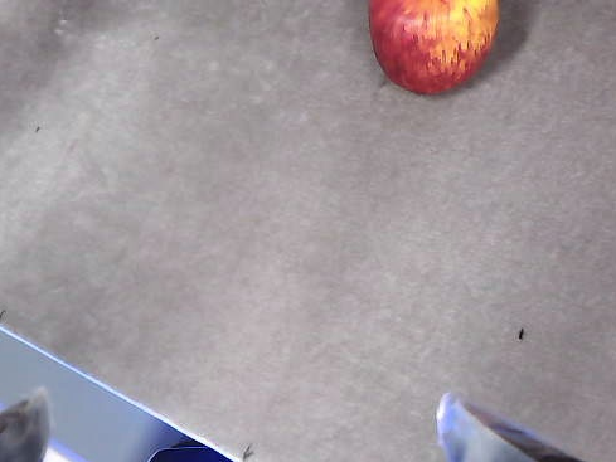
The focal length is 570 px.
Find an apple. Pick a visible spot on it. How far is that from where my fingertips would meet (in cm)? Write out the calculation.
Where the fingertips would meet: at (248, 409), depth ≈ 13.4 cm
Apple: at (435, 42), depth ≈ 30.8 cm
Ahead = object depth - fingertip depth = 30.8 - 13.4 = 17.4 cm
Right of the fingertips ≈ 10.0 cm
Down from the fingertips ≈ -16.5 cm
Straight-line distance = sqrt(ahead^2 + right^2 + down^2) = sqrt(17.4^2 + 10.0^2 + (-16.5)^2) = 26.0 cm
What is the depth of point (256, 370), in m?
0.345
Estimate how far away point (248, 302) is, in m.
0.360
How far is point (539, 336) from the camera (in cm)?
29.7
